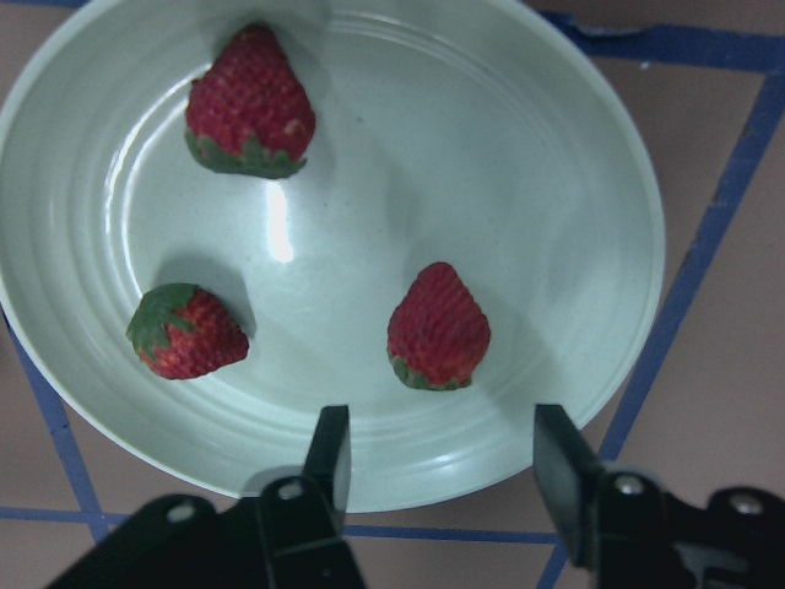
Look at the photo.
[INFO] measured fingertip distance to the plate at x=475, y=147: 8.0 cm
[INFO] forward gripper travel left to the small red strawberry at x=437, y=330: 2.4 cm
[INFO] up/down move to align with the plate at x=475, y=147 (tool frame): 7.7 cm up
